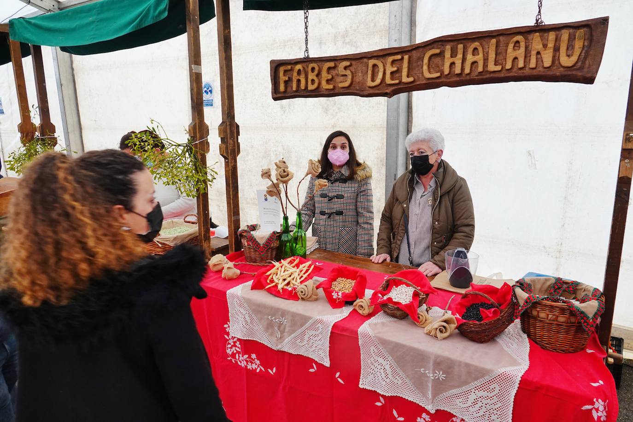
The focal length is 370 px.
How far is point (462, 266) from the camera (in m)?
1.82
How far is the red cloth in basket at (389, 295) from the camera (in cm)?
155.8
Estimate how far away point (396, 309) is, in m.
1.53
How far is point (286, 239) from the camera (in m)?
2.24
